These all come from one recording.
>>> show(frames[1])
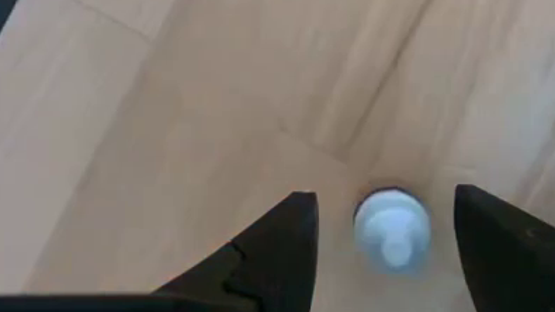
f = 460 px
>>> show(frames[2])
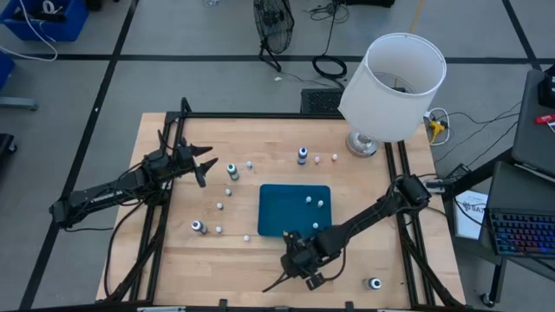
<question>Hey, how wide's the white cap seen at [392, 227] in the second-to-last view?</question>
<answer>2.0 centimeters</answer>
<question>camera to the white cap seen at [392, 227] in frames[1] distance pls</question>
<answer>11.8 centimeters</answer>
